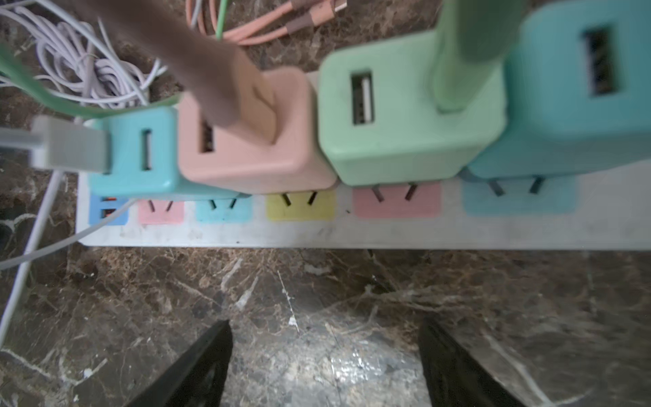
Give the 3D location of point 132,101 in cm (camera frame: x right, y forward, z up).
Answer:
(-14.3, 16.8, 6.9)

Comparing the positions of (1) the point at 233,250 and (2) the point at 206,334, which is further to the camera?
(1) the point at 233,250

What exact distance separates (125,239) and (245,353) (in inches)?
3.76

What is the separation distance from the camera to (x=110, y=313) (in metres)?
0.17

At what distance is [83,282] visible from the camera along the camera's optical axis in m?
0.18

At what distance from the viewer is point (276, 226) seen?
0.11m

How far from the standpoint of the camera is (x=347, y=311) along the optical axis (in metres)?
0.12

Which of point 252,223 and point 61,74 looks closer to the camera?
point 252,223

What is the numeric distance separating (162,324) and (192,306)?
29 mm

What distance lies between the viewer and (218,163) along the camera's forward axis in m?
0.06

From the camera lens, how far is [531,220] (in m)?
0.08

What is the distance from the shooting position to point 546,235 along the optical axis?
8.1cm

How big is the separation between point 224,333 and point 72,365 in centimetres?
20.0

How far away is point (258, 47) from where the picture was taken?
0.15m

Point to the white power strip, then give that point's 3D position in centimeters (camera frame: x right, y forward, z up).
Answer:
(317,232), at (-0.4, 10.1, -1.3)

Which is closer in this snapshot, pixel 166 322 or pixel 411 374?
pixel 411 374

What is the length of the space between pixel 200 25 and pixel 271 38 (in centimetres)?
6.2

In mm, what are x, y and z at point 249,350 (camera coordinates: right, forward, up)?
(-47, 140, -86)
